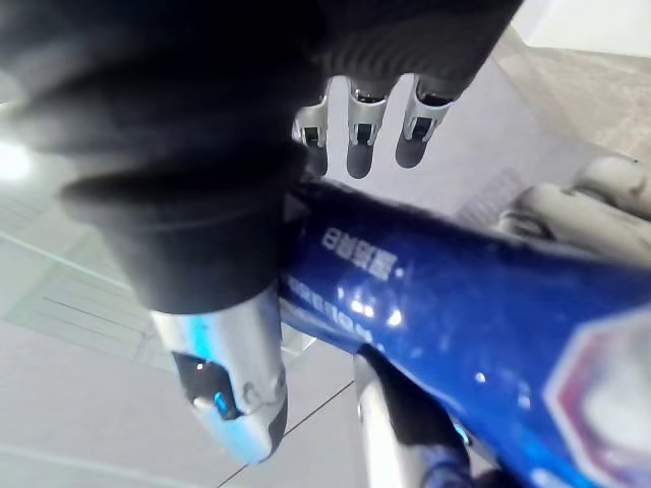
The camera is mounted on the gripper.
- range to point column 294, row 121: 6.4 centimetres
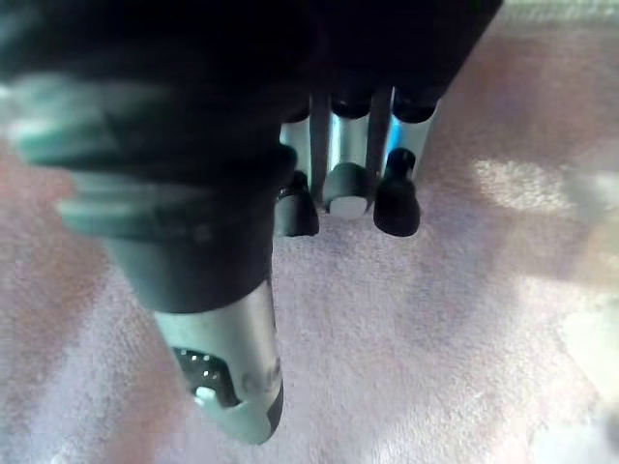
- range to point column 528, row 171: 11.8 centimetres
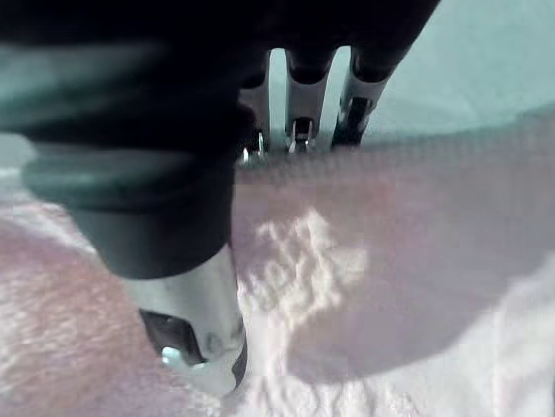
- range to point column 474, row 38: 17.6 centimetres
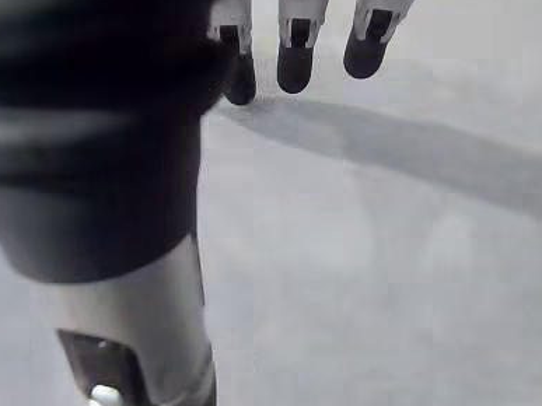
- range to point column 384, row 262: 21.1 centimetres
